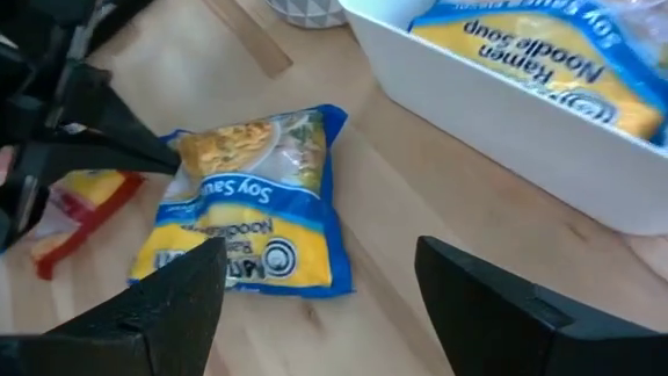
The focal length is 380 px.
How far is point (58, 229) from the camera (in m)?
0.296
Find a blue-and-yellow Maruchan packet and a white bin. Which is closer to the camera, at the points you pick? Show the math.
Blue-and-yellow Maruchan packet: pixel (248, 194), depth ~ 21.8 cm
White bin: pixel (589, 164), depth ~ 15.0 cm
Depths: 15.0 < 21.8
Answer: white bin
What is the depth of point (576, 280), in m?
0.178
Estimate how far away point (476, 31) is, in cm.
19.8
